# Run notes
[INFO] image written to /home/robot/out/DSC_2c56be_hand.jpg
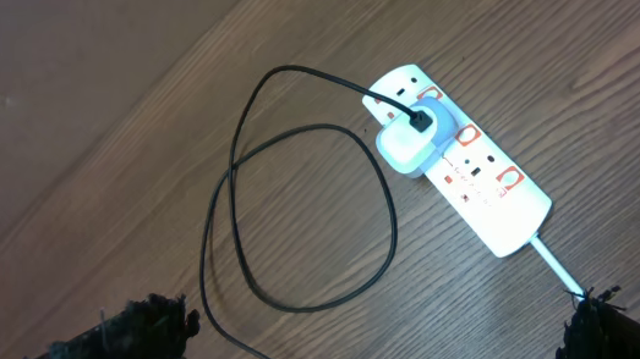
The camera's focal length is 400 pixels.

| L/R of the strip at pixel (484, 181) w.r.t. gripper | Right |
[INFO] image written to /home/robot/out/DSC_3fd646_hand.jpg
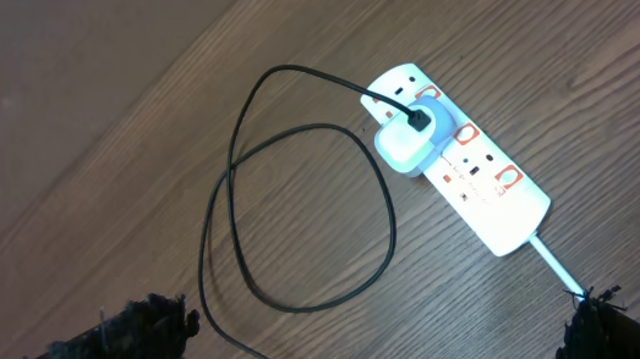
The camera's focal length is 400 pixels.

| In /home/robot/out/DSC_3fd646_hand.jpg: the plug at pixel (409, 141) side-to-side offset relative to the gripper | 0.9 inches to the right |
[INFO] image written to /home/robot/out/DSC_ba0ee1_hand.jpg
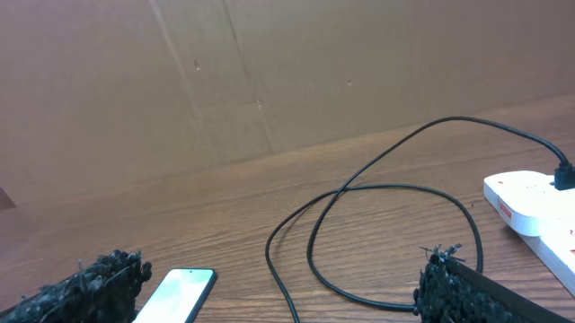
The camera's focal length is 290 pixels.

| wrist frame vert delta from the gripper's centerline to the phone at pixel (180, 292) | 8.6 inches down |
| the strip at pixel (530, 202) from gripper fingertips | 10.7 inches |
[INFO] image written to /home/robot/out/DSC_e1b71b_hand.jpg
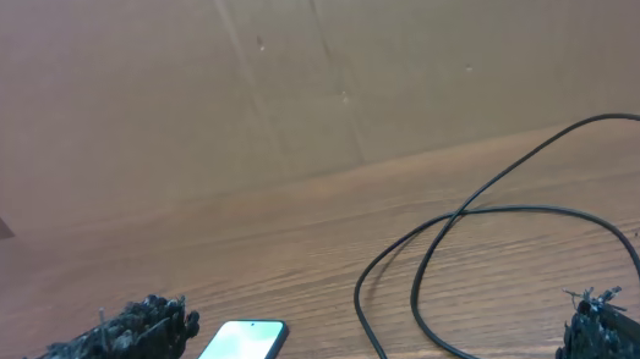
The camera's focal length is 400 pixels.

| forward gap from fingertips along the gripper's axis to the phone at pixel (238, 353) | 7.0 inches |
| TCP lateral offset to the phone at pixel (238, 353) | 5.0 inches to the left |
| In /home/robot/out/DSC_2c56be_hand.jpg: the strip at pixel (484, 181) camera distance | 13.5 inches |
